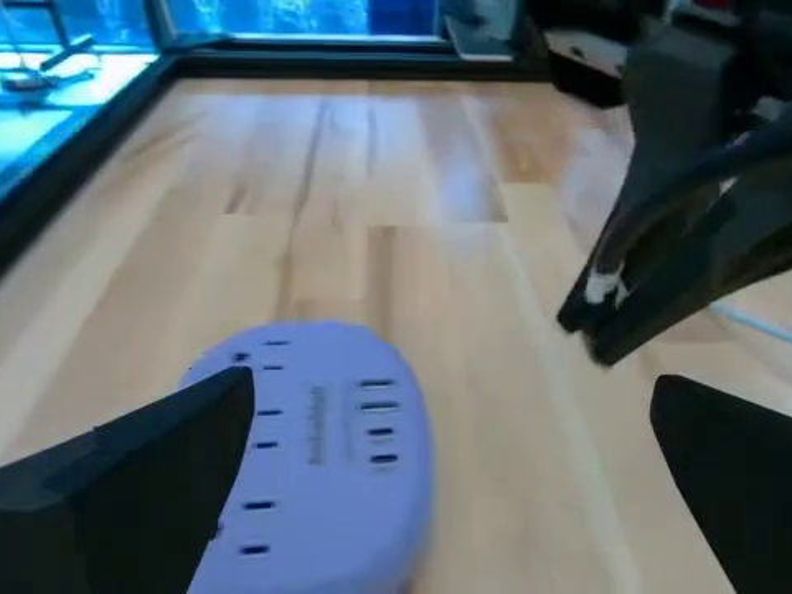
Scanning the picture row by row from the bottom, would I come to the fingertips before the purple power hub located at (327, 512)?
No.
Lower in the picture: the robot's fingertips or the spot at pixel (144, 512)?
The spot at pixel (144, 512) is lower in the picture.
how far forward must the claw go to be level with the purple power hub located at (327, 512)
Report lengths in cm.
2.9 cm or so.
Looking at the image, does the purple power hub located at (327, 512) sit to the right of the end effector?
no
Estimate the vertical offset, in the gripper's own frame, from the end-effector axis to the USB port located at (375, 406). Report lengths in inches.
It's 1.7 in down in the gripper's frame.
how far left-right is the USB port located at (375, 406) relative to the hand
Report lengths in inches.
0.8 in to the left, more or less.
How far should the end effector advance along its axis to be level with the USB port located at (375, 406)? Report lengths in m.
Roughly 0.066 m ahead of the tips.
